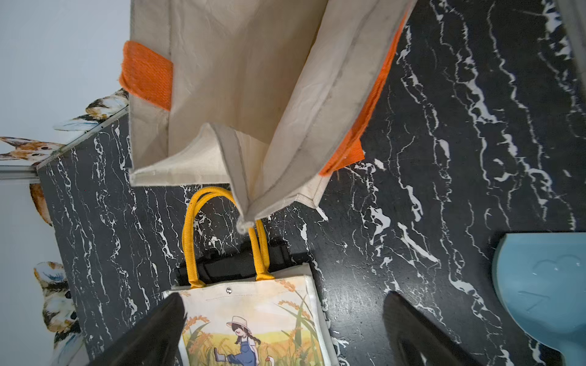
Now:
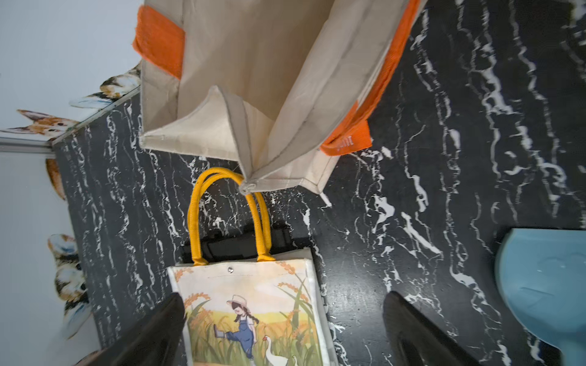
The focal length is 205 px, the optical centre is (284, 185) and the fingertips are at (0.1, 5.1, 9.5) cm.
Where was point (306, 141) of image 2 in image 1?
[302, 169]
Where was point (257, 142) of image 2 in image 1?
[251, 171]
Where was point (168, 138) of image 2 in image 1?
[159, 172]
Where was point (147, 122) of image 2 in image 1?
[137, 158]
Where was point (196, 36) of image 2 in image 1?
[184, 66]
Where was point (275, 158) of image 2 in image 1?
[271, 188]
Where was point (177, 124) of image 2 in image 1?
[169, 160]
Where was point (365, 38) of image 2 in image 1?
[355, 67]
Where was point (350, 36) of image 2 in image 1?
[340, 64]
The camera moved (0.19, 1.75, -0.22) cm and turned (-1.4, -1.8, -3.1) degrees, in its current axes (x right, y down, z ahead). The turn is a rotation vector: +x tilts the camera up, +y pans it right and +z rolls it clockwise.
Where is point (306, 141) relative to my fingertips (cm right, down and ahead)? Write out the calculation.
In image 1: (302, 169)
Lens distortion: small
Corrected for the turn = (302, 169) rotated by (1.4, 1.8, 3.1) degrees = (310, 165)
Parallax in y = 165 - 141 = 24 px
Pixels from centre = 165 - 185 = -20 px
Depth = (focal length * move down - pixels from centre * move ahead) / parallax = (205 * 1.75 - (-20) * (-0.22)) / 24 = (358.75 - 4.4) / 24 = 354.35 / 24 = 14.8 cm
Right of the camera ~ 1.6 cm
Down from the camera ~ -3.0 cm
Offset = (right, down, depth) - fingertips = (1.6, -3.0, 14.8) - (0.1, 5.1, 9.5) = (1.5, -8.1, 5.3) cm
If I closed now, would that point be between the fingertips? no
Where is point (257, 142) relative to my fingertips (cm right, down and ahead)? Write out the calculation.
In image 1: (251, 171)
Lens distortion: small, but non-square pixels can throw off triangulation
Depth by eye ~ 17.0 cm
Right of the camera ~ -2.2 cm
Down from the camera ~ -3.3 cm
Offset = (right, down, depth) - fingertips = (-2.2, -3.3, 17.0) - (0.1, 5.1, 9.5) = (-2.3, -8.4, 7.5) cm
If I closed now, would that point be between the fingertips? no
